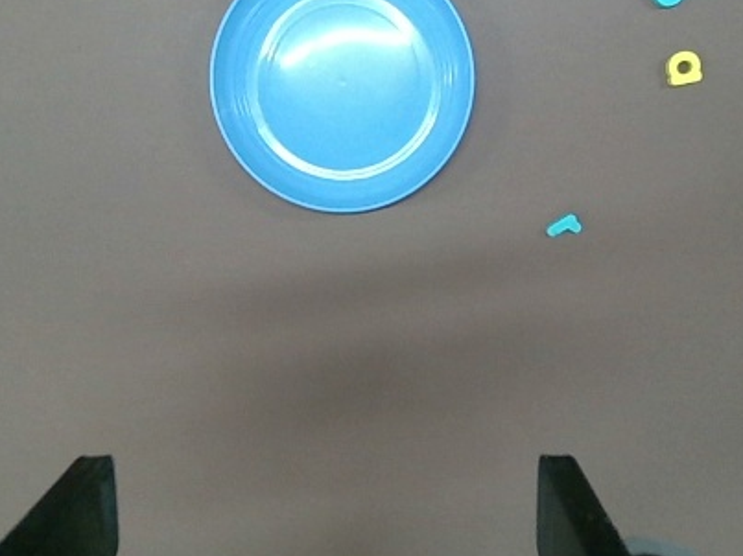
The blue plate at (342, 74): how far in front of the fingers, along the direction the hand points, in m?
0.395 m
